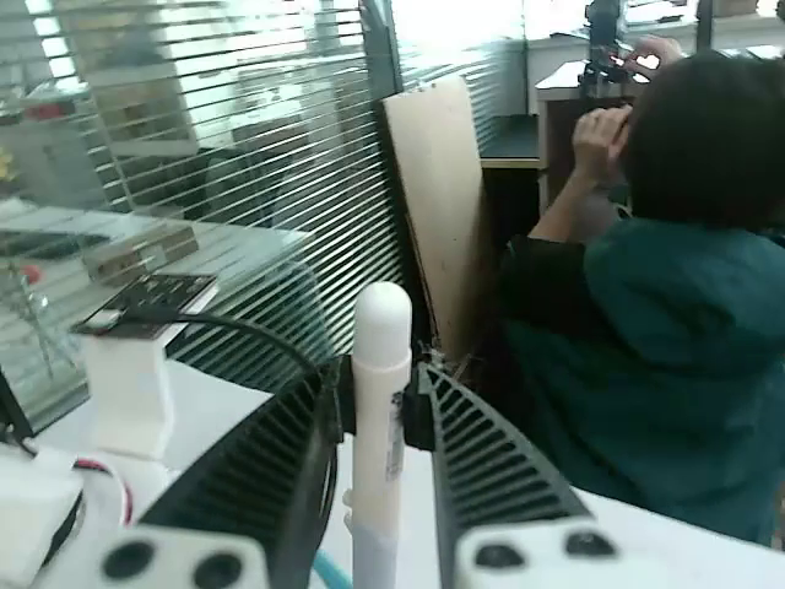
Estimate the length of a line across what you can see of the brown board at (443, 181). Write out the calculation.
Actual size ≈ 63.9 cm
Opposite edges: (423, 86), (478, 339)
Size in pixels = √((478 − 423)² + (339 − 86)²) = 259 px
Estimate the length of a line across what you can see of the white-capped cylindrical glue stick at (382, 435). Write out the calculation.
Actual size ≈ 1.1 cm
Opposite edges: (356, 435), (403, 436)
Size in pixels = √((403 − 356)² + (436 − 435)²) = 47 px
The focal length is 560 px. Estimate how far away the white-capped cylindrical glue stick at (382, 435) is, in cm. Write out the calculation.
Depth = focal length × actual size / size in pixels = 560 × 1.1 / 47 = 13.1 cm
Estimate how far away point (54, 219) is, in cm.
67.1
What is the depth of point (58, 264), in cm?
68.4
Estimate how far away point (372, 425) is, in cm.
12.9
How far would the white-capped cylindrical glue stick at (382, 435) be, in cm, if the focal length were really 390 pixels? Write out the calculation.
Depth = focal length × actual size / size in pixels = 390 × 1.1 / 47 = 9.1 cm
